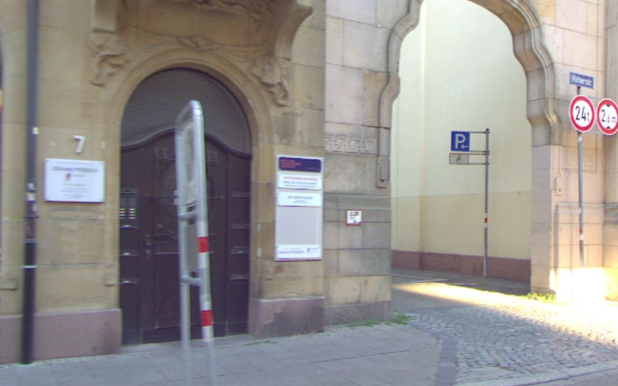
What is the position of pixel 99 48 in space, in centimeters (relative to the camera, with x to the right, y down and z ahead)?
(-210, -139, 638)

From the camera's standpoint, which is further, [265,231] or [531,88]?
[531,88]

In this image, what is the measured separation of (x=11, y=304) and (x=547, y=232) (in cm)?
812

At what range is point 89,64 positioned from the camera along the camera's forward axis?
6.35 meters

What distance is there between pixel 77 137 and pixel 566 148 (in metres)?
8.02

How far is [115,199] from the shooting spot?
677cm

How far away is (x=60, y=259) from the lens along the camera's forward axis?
620cm

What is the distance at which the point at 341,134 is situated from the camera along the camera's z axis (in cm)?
835

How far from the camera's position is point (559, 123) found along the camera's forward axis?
34.7ft

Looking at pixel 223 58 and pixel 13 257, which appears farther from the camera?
pixel 223 58

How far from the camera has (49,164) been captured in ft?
20.4

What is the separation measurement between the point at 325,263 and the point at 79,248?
310cm

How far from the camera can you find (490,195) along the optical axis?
13.2 meters

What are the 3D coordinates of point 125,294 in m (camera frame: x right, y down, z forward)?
(-1.99, 1.06, 6.79)

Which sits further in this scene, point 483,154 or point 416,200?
point 416,200

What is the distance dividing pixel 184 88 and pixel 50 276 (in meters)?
4.90

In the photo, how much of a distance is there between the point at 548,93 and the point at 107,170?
7.33 metres

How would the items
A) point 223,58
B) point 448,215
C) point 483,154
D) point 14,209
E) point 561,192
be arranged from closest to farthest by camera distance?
point 14,209 < point 223,58 < point 561,192 < point 483,154 < point 448,215

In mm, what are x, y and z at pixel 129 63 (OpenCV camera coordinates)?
(-1848, -1284, 6549)

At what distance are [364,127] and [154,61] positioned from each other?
3.02 meters

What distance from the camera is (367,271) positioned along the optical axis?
839cm

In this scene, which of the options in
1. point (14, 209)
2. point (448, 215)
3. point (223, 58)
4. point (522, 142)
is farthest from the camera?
point (448, 215)

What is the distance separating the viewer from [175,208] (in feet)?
15.7
